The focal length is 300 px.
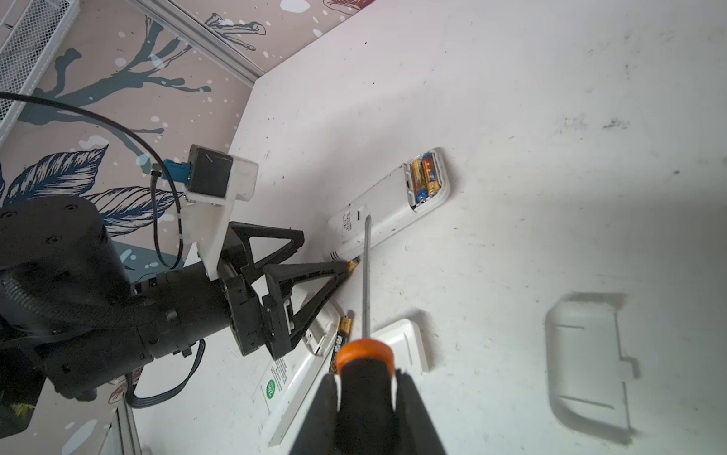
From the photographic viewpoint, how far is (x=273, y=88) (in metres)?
0.627

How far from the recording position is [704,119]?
0.145 meters

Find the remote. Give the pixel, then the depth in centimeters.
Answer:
(388, 201), 25.8 centimeters

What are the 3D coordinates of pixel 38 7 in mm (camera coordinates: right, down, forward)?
(-533, -338, 493)

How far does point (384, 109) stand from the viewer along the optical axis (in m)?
0.333

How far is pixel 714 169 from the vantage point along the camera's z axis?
0.455 ft

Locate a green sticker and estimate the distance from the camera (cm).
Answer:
(270, 389), 29.3 cm

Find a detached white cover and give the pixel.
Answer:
[588,366]

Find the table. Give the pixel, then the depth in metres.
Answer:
(592, 87), 0.186 metres

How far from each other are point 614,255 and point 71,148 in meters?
0.826

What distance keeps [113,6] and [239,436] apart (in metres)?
0.774

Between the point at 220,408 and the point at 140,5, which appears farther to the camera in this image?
the point at 140,5

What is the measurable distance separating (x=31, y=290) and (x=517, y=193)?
11.02 inches

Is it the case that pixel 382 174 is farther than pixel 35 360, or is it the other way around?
pixel 382 174

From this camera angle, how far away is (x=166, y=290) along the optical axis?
23.6cm

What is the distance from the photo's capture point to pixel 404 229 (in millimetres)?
261

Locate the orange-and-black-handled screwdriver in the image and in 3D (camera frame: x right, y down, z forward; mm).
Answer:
(364, 370), at (0, 37, 86)

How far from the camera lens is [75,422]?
2.056ft

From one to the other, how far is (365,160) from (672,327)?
0.850ft

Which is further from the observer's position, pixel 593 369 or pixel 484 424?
pixel 484 424

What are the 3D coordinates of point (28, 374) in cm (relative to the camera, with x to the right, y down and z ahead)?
(-21.4, 8.7, 20.1)

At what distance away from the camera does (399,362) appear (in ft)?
0.733
